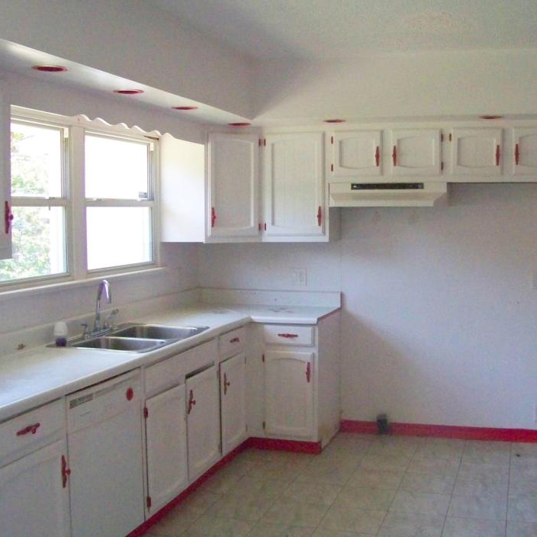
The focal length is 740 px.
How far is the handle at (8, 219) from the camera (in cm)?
296.1
